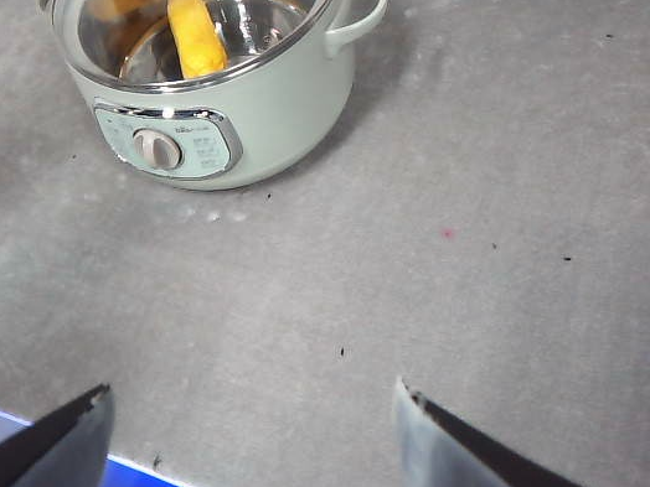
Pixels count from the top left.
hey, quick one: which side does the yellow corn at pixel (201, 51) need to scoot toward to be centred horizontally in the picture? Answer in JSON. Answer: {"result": "right"}
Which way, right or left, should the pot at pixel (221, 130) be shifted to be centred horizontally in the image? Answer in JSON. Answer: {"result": "right"}
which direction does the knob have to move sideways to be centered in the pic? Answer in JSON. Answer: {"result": "right"}
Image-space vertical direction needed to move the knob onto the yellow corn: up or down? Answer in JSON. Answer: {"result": "up"}
